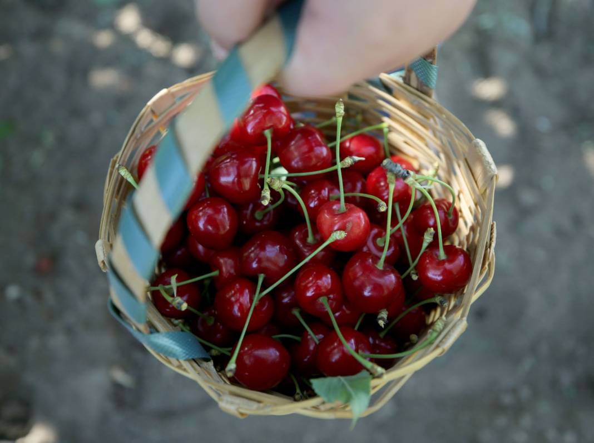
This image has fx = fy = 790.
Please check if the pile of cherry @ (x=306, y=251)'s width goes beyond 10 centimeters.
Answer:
yes
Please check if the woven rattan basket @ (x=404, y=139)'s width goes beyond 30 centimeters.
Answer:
no
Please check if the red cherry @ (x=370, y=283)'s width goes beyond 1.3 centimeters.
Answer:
yes
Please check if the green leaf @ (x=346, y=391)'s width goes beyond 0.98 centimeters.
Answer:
yes
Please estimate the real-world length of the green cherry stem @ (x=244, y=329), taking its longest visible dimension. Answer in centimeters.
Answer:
4.0 centimeters
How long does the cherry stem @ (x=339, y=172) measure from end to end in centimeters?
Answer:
4.5 centimeters
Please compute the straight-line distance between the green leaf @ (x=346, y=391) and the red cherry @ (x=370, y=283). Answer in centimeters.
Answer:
4.8 centimeters
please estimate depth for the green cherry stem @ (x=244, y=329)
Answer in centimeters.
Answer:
30.9 centimeters
